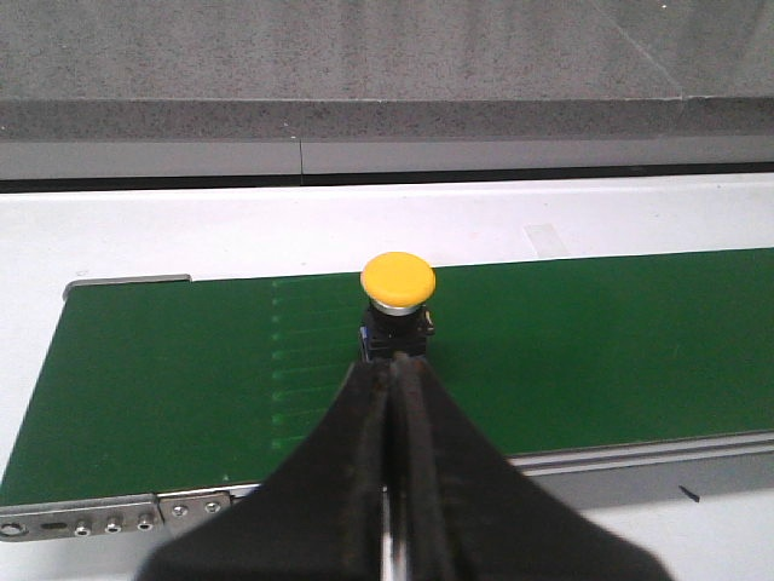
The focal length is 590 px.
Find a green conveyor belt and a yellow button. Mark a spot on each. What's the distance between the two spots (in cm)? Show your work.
Green conveyor belt: pixel (175, 386), depth ≈ 33.4 cm
Yellow button: pixel (396, 279), depth ≈ 30.5 cm
Offset in the image plane ≈ 13.7 cm
Depth offset = 33.4 − 30.5 = 2.9 cm
Straight-line distance = √(offset in the image plane² + depth offset²) = √(13.7² + 2.9²) = 14.0 cm
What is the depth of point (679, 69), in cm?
63.1
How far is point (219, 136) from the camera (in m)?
0.548
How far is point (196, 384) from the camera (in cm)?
33.7
